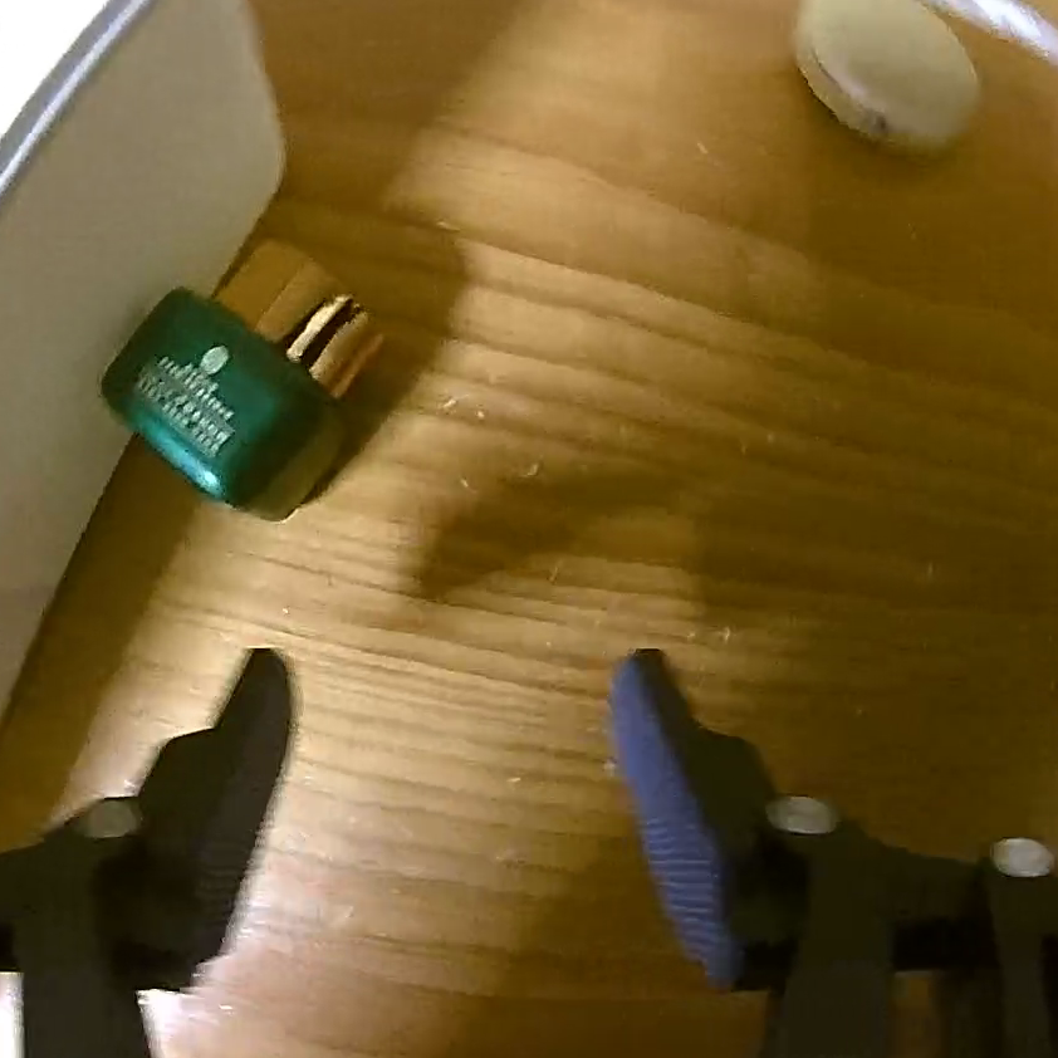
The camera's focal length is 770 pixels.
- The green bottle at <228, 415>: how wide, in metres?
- 0.044 metres
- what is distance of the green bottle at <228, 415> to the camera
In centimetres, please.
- 13.0 centimetres
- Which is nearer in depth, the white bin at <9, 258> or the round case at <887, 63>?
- the white bin
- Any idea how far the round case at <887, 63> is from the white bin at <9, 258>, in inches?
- 7.8 inches
